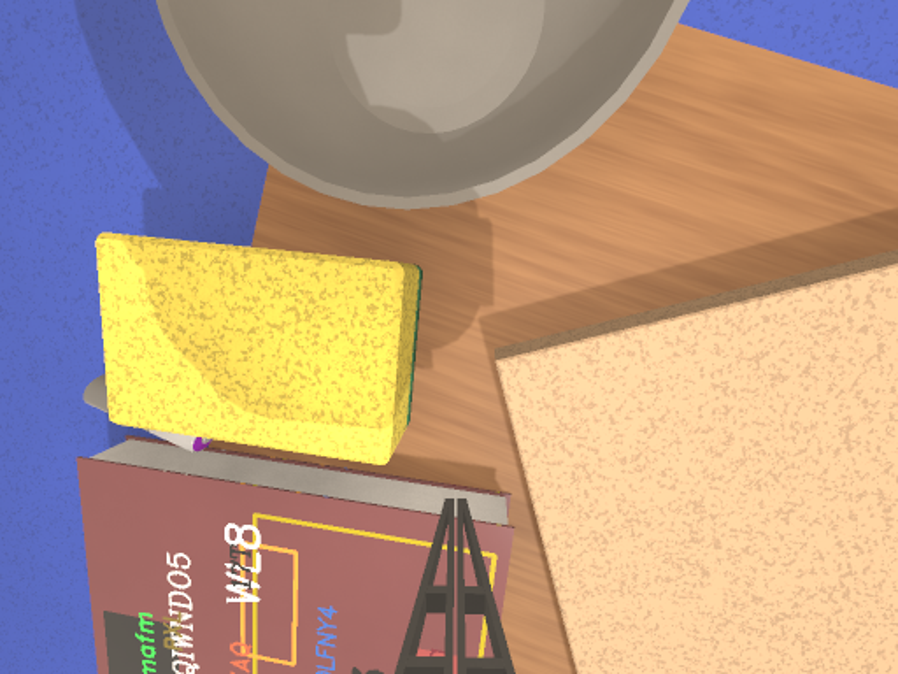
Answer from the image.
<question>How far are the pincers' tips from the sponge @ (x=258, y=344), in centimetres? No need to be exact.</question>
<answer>8 centimetres</answer>
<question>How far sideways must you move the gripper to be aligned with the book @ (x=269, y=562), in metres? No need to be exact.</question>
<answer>left by 0.07 metres</answer>
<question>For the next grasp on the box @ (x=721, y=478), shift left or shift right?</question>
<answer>right</answer>
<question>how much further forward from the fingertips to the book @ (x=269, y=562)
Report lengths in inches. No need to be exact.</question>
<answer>1 inch</answer>
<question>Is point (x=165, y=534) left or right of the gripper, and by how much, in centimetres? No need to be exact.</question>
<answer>left by 12 centimetres</answer>
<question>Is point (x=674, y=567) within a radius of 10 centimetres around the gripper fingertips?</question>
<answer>yes</answer>
